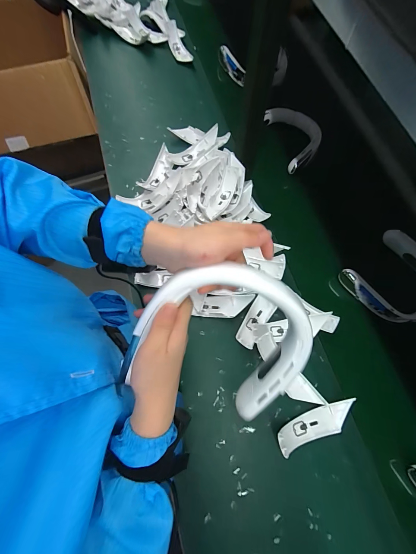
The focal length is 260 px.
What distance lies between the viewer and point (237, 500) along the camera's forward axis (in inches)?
18.81

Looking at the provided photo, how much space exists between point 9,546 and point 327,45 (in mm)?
1548

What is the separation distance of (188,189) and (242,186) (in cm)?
14.1

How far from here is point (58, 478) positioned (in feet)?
0.648

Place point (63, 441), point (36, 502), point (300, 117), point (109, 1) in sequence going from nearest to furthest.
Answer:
point (36, 502)
point (63, 441)
point (300, 117)
point (109, 1)

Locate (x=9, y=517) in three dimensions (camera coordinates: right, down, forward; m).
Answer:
(-0.128, 0.156, 0.168)

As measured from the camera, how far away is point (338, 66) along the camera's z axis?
101.3 centimetres

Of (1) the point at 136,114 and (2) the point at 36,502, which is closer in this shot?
(2) the point at 36,502

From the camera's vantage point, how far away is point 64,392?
228 millimetres

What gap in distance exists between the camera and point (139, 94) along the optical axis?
87.3cm

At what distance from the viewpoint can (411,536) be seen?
50.6cm

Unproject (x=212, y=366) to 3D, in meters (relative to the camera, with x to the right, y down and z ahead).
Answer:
(0.011, 0.197, 0.561)

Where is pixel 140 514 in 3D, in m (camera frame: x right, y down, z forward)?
(-0.061, 0.218, 0.235)

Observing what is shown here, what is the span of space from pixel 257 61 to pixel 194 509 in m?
1.755

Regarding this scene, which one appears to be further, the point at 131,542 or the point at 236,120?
the point at 236,120

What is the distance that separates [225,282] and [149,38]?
112.4 cm

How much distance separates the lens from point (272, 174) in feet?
2.629

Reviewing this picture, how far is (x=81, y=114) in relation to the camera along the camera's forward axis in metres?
0.873

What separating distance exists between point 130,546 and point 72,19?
1.376 metres

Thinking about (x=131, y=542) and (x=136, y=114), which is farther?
(x=136, y=114)

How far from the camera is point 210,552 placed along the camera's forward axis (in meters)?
0.455

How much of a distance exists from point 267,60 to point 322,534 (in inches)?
68.83

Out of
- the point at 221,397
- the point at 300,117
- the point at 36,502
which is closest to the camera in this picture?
the point at 36,502
